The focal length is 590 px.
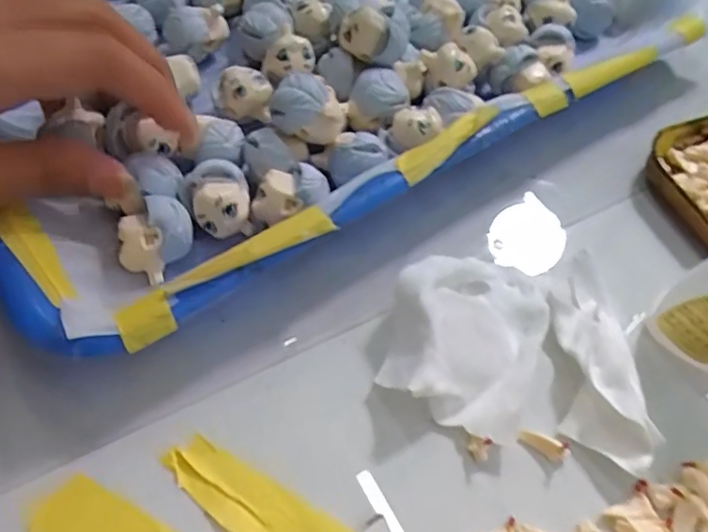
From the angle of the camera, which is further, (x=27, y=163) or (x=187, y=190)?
(x=187, y=190)

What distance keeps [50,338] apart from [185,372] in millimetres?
41

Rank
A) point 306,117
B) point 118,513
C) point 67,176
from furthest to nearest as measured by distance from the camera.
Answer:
point 306,117
point 67,176
point 118,513

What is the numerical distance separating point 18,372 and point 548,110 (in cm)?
21.2

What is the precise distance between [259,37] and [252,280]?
127 mm

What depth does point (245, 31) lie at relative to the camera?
0.262 m

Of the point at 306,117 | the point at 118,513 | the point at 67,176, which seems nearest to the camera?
the point at 118,513

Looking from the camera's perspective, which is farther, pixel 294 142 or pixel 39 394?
pixel 294 142

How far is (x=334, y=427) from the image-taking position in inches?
7.45

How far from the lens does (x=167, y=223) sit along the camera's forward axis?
196mm

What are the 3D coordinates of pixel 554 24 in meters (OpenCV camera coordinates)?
(0.094, -0.113, 0.275)

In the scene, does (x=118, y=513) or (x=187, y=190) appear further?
(x=187, y=190)

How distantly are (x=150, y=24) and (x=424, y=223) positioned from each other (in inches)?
6.11

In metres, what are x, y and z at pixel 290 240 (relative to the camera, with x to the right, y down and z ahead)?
(-0.020, -0.008, 0.188)

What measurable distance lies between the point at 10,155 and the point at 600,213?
21.8 centimetres

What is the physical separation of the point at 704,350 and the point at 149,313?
18.1 cm

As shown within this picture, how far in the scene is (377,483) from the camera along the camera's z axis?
17.9cm

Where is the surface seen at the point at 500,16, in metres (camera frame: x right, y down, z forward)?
(0.069, -0.118, 0.277)

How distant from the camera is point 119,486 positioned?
0.569 feet

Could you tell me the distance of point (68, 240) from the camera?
0.204 metres

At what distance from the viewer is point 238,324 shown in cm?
19.2

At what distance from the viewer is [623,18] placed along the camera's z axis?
1.012 feet

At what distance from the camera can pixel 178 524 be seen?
167 millimetres
